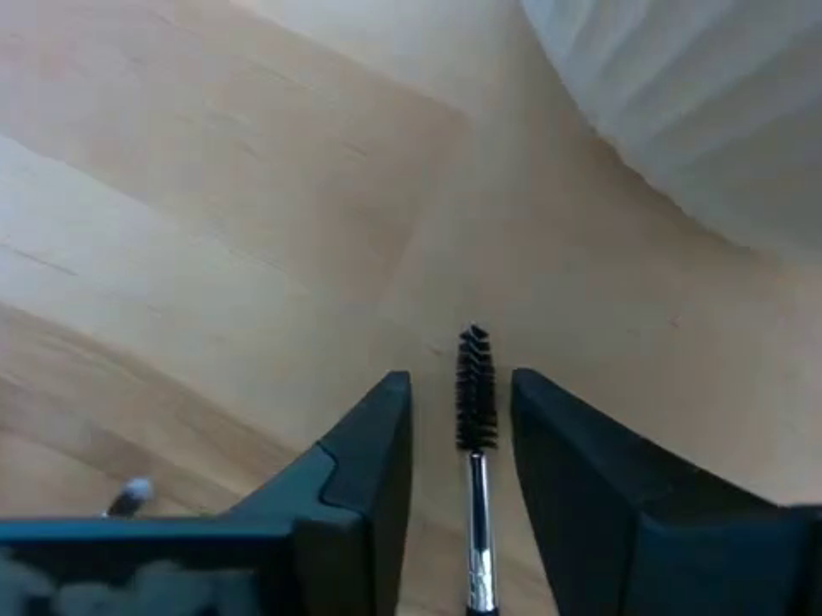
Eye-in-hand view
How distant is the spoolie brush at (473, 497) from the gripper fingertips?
~19 mm
